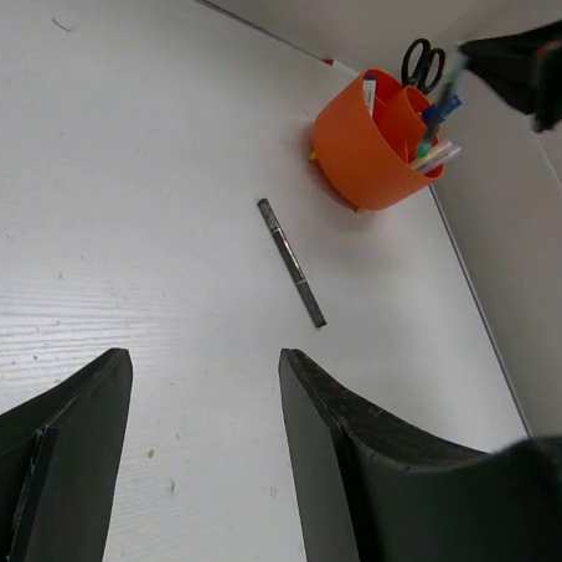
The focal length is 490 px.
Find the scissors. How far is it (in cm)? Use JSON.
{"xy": [422, 71], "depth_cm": 57.6}
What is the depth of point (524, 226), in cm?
71.8
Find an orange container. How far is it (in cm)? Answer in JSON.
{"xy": [372, 176], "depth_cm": 53.2}
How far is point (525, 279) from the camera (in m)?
0.716
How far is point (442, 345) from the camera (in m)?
0.601
